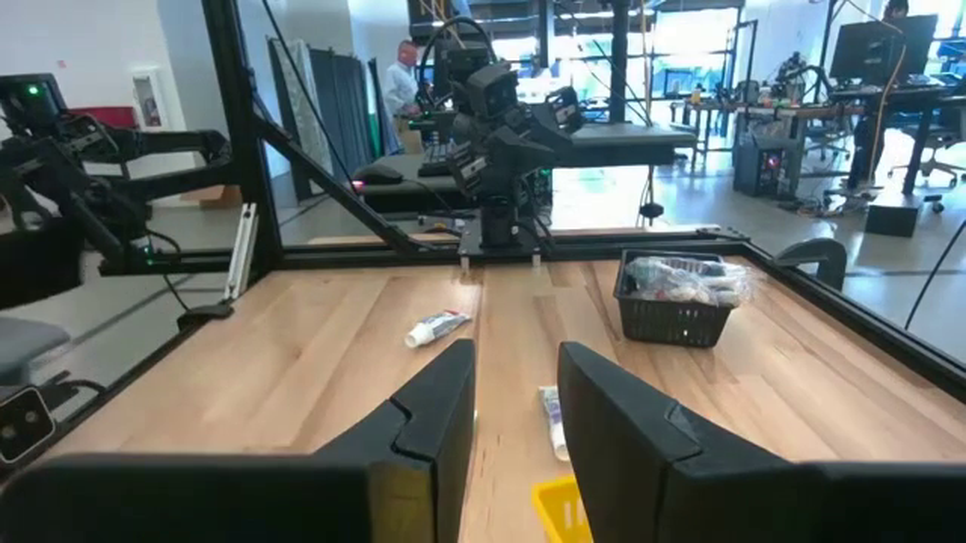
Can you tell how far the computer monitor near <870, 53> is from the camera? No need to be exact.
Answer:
351 cm
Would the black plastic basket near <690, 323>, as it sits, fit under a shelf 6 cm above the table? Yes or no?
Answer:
yes
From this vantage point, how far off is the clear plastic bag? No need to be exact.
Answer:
52 cm
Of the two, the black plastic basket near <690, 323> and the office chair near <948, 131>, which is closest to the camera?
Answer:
the black plastic basket
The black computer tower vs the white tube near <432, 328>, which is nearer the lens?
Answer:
the white tube
